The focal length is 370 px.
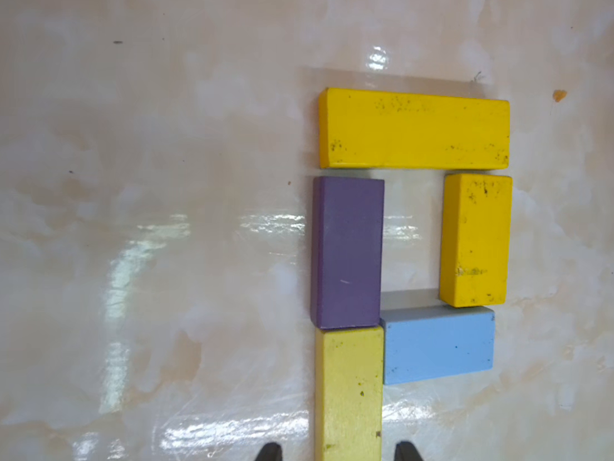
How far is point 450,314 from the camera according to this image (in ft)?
0.566

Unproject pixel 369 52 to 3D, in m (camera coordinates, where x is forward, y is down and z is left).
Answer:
(0.170, -0.074, -0.029)

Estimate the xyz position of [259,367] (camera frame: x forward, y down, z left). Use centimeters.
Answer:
(16.7, 5.7, 2.0)

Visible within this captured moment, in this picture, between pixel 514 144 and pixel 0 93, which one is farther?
pixel 514 144

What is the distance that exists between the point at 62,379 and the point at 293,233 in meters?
0.104

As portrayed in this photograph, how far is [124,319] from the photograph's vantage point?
15.5 cm

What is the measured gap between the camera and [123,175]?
0.152 meters

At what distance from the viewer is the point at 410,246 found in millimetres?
179

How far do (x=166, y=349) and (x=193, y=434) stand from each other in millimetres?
38

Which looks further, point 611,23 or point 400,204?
point 611,23

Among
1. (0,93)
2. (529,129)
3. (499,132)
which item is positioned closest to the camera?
(0,93)

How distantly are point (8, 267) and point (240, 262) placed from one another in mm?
81

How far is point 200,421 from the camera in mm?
163

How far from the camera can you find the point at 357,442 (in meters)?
0.164

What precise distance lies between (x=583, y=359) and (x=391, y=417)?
0.418 feet

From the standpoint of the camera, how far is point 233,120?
0.522 ft

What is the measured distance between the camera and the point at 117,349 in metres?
0.155

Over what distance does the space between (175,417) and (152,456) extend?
18 mm

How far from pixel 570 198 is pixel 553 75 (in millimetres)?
63

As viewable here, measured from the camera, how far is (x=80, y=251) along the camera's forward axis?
0.494ft

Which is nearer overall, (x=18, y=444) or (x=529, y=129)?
(x=18, y=444)

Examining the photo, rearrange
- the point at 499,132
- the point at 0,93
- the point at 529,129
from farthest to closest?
1. the point at 529,129
2. the point at 499,132
3. the point at 0,93

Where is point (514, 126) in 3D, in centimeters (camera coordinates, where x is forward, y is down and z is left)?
(18.8, -5.1, -10.9)
